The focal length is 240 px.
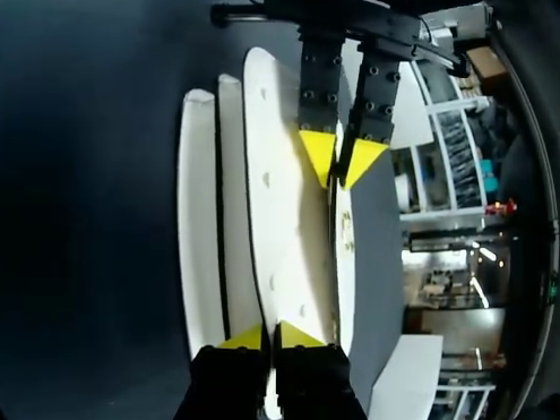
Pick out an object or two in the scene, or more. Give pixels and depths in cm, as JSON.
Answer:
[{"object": "bag", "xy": [275, 212], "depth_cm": 11.2}]

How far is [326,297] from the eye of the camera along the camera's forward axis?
14.3 cm

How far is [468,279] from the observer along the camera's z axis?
3070mm

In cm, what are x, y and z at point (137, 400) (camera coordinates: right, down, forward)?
(-8.0, 10.4, 8.4)

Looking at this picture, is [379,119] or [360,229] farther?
[360,229]

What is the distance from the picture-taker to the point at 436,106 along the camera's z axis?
2.181 meters

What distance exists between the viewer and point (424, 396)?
308 millimetres

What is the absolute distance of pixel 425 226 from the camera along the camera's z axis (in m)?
2.380

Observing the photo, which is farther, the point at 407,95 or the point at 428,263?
the point at 428,263

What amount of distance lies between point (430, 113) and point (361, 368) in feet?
9.378

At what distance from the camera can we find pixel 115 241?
0.101 metres

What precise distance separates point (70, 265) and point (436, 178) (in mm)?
2884

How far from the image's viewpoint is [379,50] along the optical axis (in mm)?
97

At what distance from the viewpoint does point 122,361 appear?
0.286ft

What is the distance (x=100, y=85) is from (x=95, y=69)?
0.043 feet

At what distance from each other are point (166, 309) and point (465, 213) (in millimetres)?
2570

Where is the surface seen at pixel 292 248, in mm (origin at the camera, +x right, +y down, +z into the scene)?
(6, 19, 121)

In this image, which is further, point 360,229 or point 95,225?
point 360,229
